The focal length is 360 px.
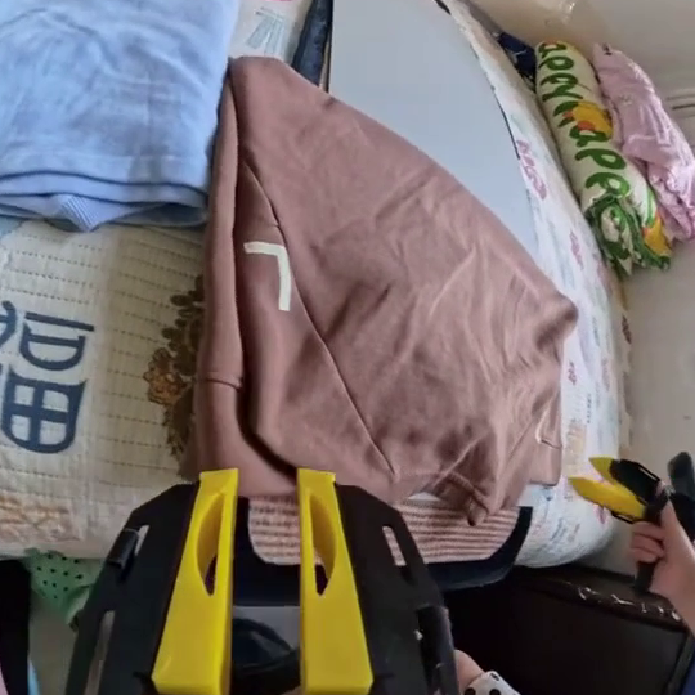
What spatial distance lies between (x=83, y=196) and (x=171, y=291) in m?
0.094

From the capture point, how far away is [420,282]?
1.139 feet

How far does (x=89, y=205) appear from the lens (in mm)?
199

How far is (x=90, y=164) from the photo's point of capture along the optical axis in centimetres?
19.1

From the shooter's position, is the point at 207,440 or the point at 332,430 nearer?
the point at 207,440

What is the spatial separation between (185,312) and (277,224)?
0.305 feet

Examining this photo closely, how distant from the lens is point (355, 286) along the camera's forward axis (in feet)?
0.975

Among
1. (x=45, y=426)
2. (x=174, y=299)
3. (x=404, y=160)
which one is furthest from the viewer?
(x=404, y=160)

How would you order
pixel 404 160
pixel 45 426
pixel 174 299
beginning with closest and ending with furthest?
1. pixel 45 426
2. pixel 174 299
3. pixel 404 160

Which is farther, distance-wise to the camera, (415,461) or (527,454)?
(527,454)

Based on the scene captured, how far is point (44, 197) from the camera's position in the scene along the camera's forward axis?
179mm

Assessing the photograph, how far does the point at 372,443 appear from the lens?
276mm

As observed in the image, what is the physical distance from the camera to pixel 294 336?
0.253m

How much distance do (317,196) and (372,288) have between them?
0.091 meters

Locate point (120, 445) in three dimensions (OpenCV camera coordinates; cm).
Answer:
(-14.4, 5.6, 19.2)

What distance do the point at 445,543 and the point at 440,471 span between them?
0.138 metres

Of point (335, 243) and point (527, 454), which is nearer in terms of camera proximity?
point (335, 243)

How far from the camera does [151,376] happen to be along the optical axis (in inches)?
8.55

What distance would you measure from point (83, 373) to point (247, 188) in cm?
17.6

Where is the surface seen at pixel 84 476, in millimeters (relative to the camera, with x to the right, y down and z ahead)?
(-163, 71, 173)

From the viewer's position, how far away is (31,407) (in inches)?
6.32

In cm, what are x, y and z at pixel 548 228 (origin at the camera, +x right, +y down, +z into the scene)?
(49.0, -31.6, 82.8)

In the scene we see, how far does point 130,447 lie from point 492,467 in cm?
35.6
